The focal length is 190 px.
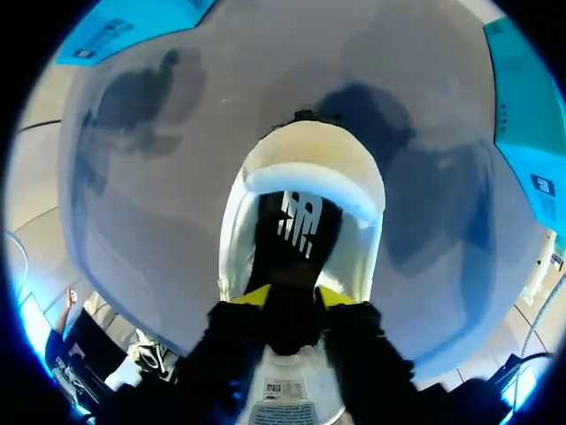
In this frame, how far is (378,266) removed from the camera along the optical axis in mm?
189

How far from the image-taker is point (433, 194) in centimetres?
15.8

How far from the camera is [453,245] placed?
0.177 m

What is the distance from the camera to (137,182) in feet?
0.562

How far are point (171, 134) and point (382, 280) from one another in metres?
0.290

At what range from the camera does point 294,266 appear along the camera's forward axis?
0.448ft

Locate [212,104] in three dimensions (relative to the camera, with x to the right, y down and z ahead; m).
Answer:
(-0.080, -0.108, 0.142)

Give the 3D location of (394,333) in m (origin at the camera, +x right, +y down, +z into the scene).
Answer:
(0.163, 0.191, 0.232)

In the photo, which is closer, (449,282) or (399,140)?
(399,140)

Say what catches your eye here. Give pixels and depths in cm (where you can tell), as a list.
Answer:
- white tongue (288, 390)
- sneaker (309, 159)
- dark insole (295, 221): 13.1 cm

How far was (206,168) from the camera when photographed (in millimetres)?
164

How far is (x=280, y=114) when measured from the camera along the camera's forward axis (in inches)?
5.71

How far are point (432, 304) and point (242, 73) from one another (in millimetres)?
387

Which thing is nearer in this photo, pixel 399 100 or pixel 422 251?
pixel 399 100

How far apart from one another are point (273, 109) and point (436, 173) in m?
0.175

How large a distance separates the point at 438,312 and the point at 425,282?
101 mm

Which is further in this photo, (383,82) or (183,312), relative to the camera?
(183,312)

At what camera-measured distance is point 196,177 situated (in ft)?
0.547
